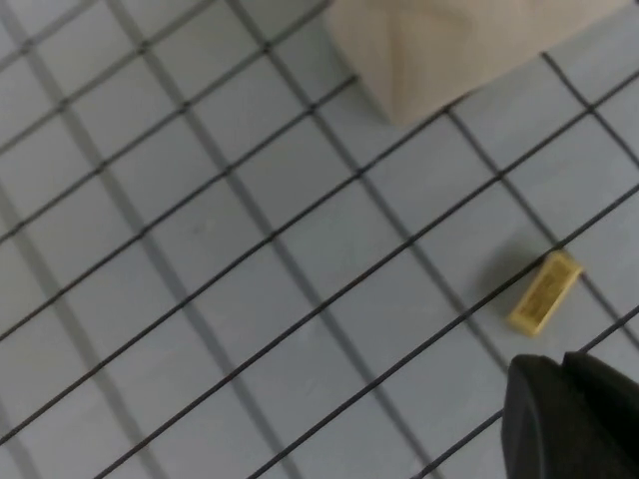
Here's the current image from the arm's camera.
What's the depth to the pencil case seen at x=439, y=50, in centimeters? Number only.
25.3
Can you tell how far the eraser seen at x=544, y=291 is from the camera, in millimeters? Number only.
258
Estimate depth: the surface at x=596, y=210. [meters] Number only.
0.280
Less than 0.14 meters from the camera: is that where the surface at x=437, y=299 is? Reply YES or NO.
NO
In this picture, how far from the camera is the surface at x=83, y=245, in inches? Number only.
12.3
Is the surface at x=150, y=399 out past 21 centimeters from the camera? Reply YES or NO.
YES
